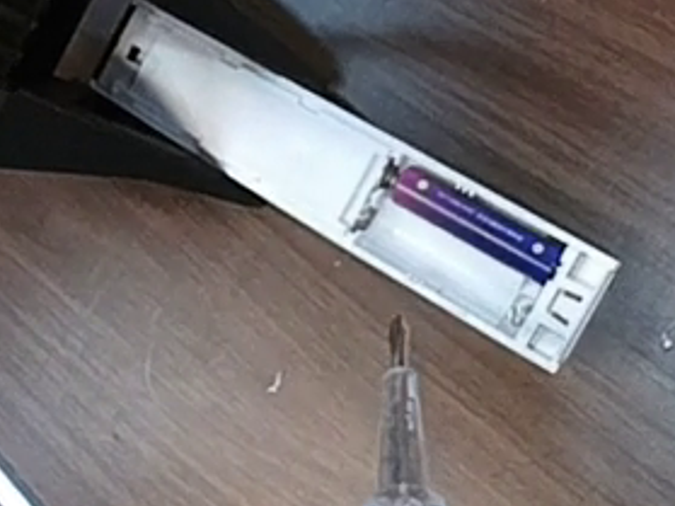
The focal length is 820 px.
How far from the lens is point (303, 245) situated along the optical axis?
8.94 inches

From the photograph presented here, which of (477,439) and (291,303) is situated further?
(291,303)

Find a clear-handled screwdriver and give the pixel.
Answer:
(397, 485)

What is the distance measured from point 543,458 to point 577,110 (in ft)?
0.296

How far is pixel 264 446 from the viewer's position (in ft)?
0.730

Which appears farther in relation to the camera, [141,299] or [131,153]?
[141,299]

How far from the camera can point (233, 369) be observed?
0.752 feet

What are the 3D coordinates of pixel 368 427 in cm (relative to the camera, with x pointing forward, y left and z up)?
(21.3, -0.8, -4.6)

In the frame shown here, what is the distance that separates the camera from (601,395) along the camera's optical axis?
0.637ft

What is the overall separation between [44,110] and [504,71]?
12.0 centimetres

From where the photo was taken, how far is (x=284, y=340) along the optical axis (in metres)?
0.225

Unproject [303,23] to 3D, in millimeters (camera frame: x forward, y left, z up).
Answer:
(238, 10, 68)

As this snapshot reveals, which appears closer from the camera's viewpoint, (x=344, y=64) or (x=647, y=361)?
(x=647, y=361)

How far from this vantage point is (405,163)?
0.635 ft

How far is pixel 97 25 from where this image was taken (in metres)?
0.261

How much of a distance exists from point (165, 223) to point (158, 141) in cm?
4.8

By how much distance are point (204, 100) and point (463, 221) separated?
0.247 feet

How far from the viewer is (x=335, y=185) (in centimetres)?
19.9
